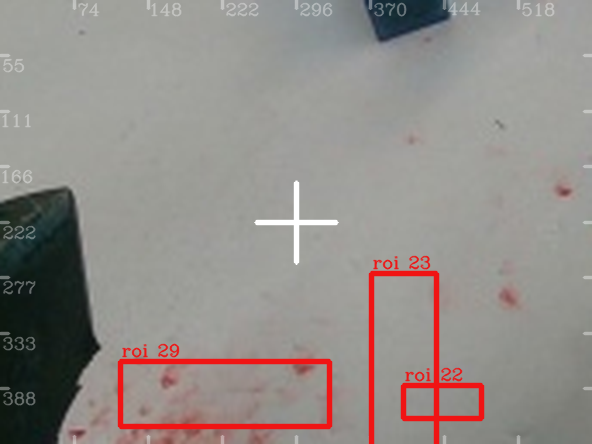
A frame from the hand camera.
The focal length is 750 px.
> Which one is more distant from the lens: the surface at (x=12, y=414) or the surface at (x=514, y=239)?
surface at (x=514, y=239)
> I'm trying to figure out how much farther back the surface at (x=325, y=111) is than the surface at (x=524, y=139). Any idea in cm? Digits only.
3.0
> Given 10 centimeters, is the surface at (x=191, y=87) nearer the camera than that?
Nope.
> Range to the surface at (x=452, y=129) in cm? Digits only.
18.7
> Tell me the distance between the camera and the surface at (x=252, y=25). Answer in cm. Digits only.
24.5
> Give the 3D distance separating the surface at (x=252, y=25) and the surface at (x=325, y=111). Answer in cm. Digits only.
5.4
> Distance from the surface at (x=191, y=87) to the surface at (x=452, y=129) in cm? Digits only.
8.8
